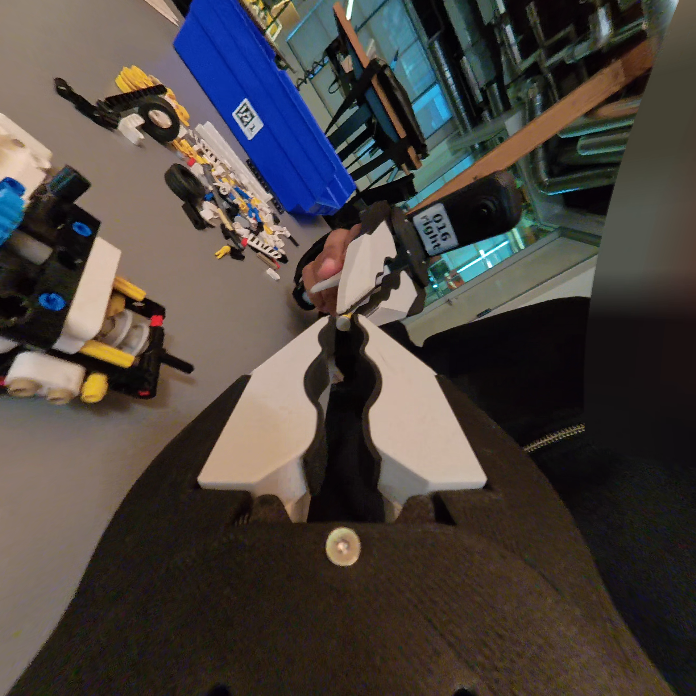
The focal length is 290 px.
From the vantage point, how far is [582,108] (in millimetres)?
2272

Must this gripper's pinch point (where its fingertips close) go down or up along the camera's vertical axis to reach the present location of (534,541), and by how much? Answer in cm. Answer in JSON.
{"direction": "down", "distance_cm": 5.1}

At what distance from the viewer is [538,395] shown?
26.2 cm

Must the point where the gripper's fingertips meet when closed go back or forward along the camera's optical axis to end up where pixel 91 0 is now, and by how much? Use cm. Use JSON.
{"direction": "forward", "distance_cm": 13.1}

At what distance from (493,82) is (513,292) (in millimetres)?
3115

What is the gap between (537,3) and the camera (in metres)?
2.99

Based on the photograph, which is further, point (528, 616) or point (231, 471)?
point (231, 471)

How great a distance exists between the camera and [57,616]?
86 mm

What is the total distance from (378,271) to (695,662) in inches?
9.63

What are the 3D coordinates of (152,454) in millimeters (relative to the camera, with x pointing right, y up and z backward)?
(-87, -47, -129)

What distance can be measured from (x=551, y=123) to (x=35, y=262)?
131.63 inches

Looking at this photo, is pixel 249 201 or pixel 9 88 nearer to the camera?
pixel 9 88

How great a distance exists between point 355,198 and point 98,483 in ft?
7.45

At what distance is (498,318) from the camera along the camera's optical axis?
35.2 cm

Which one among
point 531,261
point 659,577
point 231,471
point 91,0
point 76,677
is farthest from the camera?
point 531,261

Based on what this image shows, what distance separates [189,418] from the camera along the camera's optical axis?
153 millimetres

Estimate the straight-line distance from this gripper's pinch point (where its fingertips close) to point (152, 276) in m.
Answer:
0.13

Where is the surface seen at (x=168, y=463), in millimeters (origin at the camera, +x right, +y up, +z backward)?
(-42, -27, -68)

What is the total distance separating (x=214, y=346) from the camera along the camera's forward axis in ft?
0.63

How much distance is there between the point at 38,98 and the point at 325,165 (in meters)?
0.32

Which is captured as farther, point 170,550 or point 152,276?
point 152,276

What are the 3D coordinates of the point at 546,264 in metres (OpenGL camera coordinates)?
(2.280, 0.966, -3.361)

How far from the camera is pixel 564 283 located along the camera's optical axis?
2747 mm

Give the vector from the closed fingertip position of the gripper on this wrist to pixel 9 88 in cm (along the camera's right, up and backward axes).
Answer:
(-18.6, 12.9, -0.8)

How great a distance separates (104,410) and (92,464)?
0.02 metres

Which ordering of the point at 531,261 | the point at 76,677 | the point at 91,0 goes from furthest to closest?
the point at 531,261 → the point at 91,0 → the point at 76,677

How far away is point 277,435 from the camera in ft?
0.24
